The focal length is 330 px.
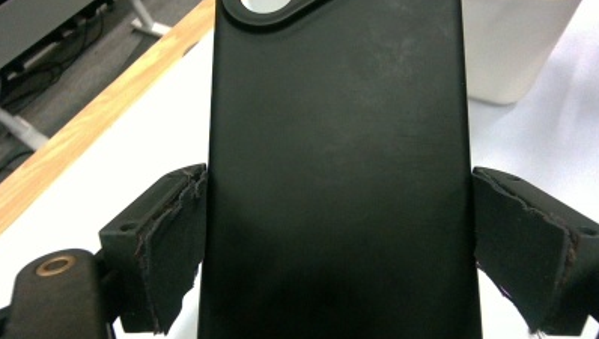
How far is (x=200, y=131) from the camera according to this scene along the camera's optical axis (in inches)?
12.56

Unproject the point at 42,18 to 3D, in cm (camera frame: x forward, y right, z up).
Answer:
(135.0, -103.9, 61.0)

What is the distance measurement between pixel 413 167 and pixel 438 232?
1.8cm

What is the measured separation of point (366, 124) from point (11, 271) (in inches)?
13.11

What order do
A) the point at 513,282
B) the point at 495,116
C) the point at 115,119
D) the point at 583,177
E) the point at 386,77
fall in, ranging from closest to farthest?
1. the point at 513,282
2. the point at 386,77
3. the point at 583,177
4. the point at 495,116
5. the point at 115,119

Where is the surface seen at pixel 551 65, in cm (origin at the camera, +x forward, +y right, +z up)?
(27.7, 21.9, 9.0)

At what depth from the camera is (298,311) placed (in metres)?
0.081

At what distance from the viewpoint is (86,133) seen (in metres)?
0.388

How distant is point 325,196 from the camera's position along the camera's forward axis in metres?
0.086

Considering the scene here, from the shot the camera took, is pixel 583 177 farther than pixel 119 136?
No

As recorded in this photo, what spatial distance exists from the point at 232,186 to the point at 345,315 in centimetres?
4.4

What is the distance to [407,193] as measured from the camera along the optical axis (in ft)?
0.279

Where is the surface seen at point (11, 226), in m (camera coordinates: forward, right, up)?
(0.304, -0.264, -0.053)

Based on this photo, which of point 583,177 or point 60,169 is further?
point 60,169

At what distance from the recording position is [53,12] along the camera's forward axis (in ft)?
4.497

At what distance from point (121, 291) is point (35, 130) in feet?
5.814

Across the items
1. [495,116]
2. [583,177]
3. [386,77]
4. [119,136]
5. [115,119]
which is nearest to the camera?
[386,77]

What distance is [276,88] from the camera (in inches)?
3.64

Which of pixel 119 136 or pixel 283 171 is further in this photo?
pixel 119 136

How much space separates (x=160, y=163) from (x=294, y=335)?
0.266 meters

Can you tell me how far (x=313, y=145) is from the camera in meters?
0.088

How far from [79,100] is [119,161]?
1501mm

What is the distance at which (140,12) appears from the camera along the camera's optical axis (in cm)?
160.5
